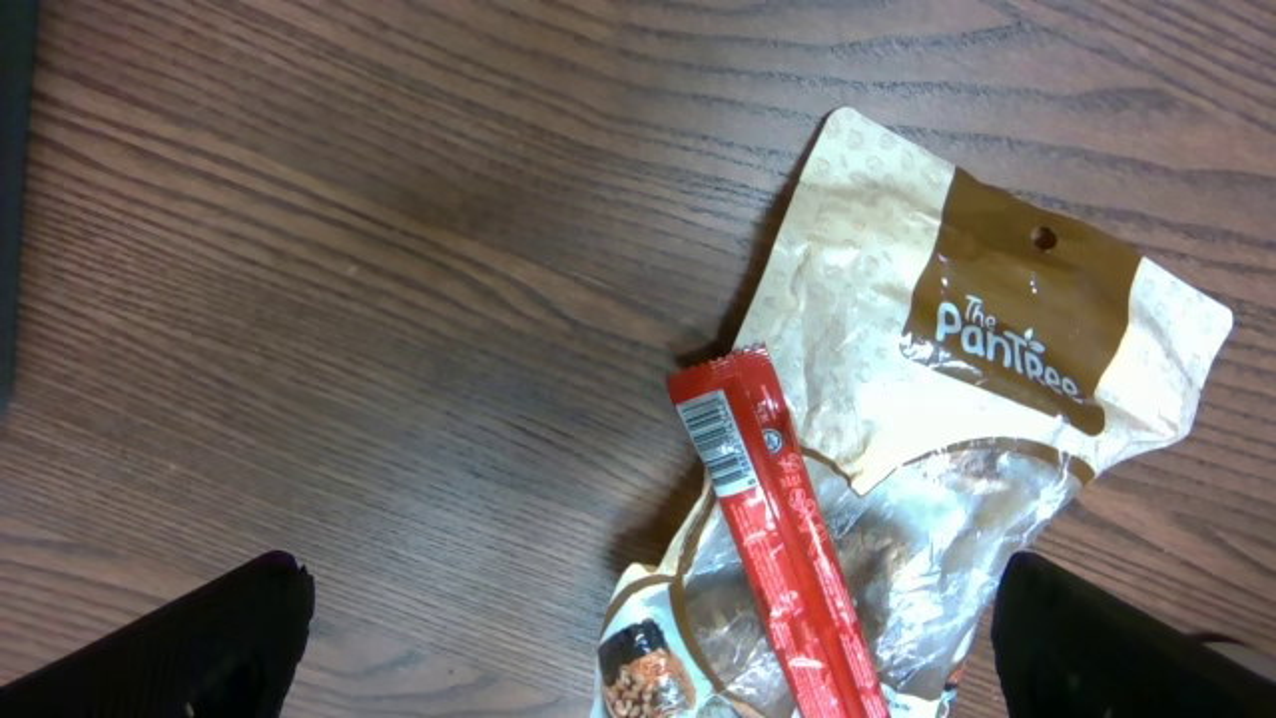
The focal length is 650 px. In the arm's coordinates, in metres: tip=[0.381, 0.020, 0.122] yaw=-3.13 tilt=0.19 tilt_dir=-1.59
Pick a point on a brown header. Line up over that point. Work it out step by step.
Brown header: at (1021, 296)
Where the gripper would land: (636, 362)
Gap right in the picture ≈ 0.115 m
Gap up in the picture ≈ 0.027 m
Picture right, in the arm's axes = (cos(yaw), sin(yaw)) = (cos(-3.13), sin(-3.13)) = (-1.000, -0.012)
Picture up, in the arm's axes = (-sin(yaw), cos(yaw)) = (0.012, -1.000)
Move = gap right × picture right + gap up × picture up = 0.115 × (-1.000, -0.012) + 0.027 × (0.012, -1.000) = (-0.115, -0.028) m
Goal = tip + move = (0.381, 0.020) + (-0.115, -0.028) = (0.266, -0.008) m
Length of the move = √((-0.115)² + (-0.028)²) = 0.118 m
Lined up before moving (within 0.02 m)? 0.118 ≥ 0.02, so no
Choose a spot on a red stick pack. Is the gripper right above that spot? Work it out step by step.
Red stick pack: at (728, 397)
Where the gripper would land: (636, 362)
Gap right in the picture ≈ 0.028 m
Gap up in the picture ≈ -0.006 m
Picture right, in the arm's axes = (cos(yaw), sin(yaw)) = (cos(-3.13), sin(-3.13)) = (-1.000, -0.012)
Picture up, in the arm's axes = (-sin(yaw), cos(yaw)) = (0.012, -1.000)
Move = gap right × picture right + gap up × picture up = 0.028 × (-1.000, -0.012) + (-0.006) × (0.012, -1.000) = (-0.028, 0.006) m
Goal = tip + move = (0.381, 0.020) + (-0.028, 0.006) = (0.353, 0.026) m
Length of the move = √((-0.028)² + 0.006²) = 0.029 m
Lined up (within 0.02 m)? 0.029 ≥ 0.02, so no
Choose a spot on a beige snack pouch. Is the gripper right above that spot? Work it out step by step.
Beige snack pouch: at (993, 348)
Where the gripper would land: (636, 362)
Gap right in the picture ≈ 0.106 m
Gap up in the picture ≈ 0.012 m
Picture right, in the arm's axes = (cos(yaw), sin(yaw)) = (cos(-3.13), sin(-3.13)) = (-1.000, -0.012)
Picture up, in the arm's axes = (-sin(yaw), cos(yaw)) = (0.012, -1.000)
Move = gap right × picture right + gap up × picture up = 0.106 × (-1.000, -0.012) + 0.012 × (0.012, -1.000) = (-0.106, -0.013) m
Goal = tip + move = (0.381, 0.020) + (-0.106, -0.013) = (0.275, 0.007) m
Length of the move = √((-0.106)² + (-0.013)²) = 0.107 m
Lined up (within 0.02 m)? 0.107 ≥ 0.02, so no
